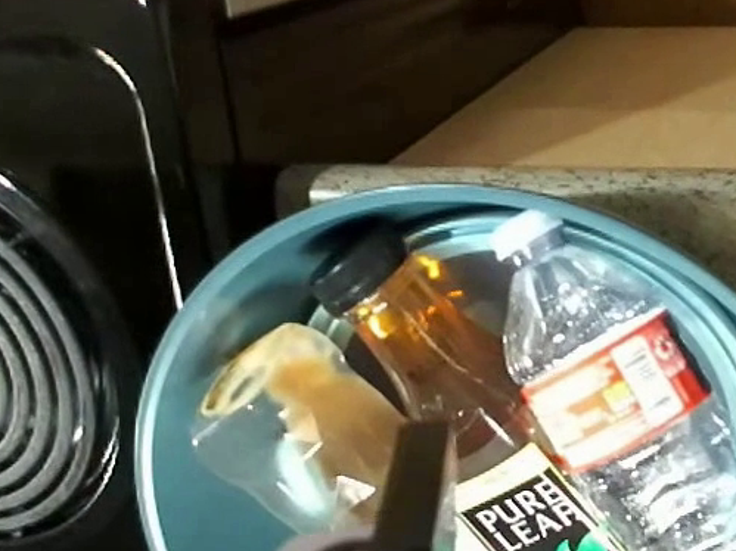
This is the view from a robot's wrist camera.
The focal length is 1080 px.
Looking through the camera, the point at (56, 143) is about 50.2 centimeters away.
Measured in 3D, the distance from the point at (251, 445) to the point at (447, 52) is 43.1 centimeters.
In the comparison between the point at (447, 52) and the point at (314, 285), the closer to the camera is the point at (314, 285).
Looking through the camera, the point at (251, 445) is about 44.2 centimeters away.
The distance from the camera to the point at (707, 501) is 36.5 centimeters.
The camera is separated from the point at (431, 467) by 14.1 centimeters.
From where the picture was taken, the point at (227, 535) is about 48.4 centimeters away.
